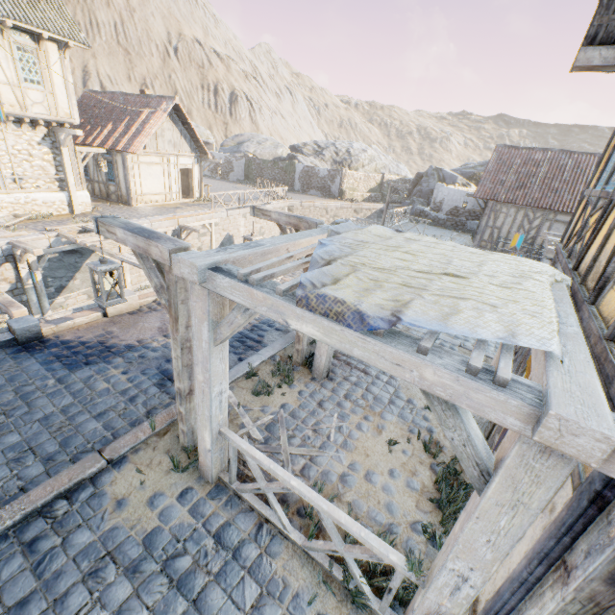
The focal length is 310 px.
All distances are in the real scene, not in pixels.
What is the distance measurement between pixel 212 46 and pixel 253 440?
9118 centimetres

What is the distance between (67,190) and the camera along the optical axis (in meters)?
14.8

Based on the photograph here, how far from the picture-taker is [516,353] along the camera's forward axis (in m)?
4.02

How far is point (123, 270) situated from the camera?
14805 mm

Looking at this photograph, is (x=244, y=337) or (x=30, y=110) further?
(x=30, y=110)

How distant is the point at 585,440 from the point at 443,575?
1.63 metres

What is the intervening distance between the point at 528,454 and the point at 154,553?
12.2ft

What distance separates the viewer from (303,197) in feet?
105

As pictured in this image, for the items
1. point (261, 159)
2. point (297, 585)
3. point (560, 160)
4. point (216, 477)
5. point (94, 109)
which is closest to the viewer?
point (297, 585)

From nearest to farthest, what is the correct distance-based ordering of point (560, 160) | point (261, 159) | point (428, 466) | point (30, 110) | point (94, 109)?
point (428, 466)
point (30, 110)
point (560, 160)
point (94, 109)
point (261, 159)

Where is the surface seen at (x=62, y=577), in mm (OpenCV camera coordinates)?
(-2397, 2642, 3014)

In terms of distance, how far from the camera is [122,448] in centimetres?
425

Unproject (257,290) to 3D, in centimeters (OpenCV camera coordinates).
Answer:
(-40, -13, 243)

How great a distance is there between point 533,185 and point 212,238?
19.4m

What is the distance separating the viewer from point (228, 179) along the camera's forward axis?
38906 millimetres

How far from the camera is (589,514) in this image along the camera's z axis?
1.63 m

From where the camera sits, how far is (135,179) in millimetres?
17938

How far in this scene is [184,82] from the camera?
58.9 metres

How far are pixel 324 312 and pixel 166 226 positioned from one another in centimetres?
1668

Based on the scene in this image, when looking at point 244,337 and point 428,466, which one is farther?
point 244,337

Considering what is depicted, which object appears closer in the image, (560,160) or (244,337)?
(244,337)

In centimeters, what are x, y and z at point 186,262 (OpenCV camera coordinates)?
(-105, -39, 268)

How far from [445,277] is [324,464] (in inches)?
126
